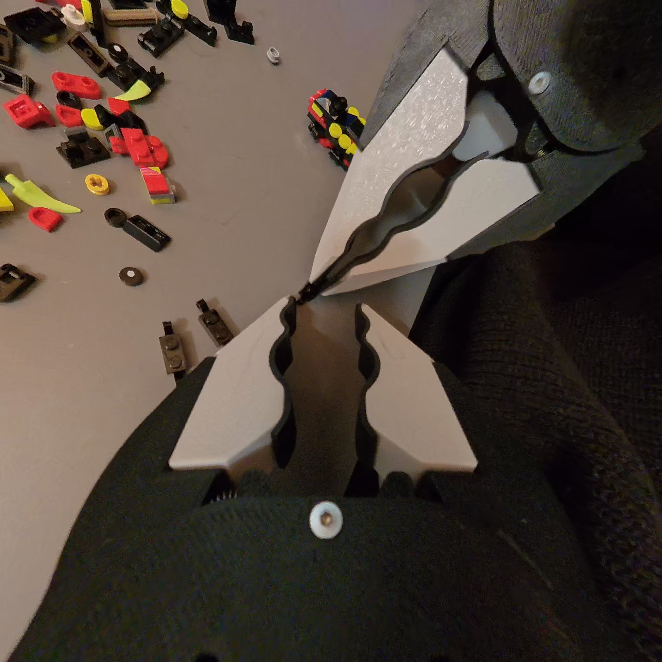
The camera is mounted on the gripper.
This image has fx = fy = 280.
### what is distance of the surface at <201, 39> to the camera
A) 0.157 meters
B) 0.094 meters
A

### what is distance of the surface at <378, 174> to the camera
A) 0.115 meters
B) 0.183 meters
A

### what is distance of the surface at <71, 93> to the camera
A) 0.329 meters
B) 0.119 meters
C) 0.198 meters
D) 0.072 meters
B

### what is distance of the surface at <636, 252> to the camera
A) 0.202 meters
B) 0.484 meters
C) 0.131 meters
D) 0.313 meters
A

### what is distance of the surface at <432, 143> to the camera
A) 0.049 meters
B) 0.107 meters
B

